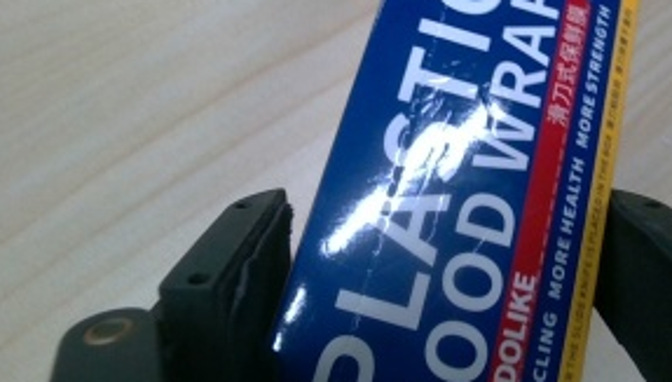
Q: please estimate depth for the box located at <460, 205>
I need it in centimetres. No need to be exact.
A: roughly 8 cm
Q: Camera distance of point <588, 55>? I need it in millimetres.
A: roughly 88 mm
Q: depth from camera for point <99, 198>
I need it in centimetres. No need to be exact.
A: roughly 14 cm
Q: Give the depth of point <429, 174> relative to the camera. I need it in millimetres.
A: roughly 75 mm
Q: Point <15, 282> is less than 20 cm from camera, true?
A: yes
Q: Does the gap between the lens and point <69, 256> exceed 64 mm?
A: yes
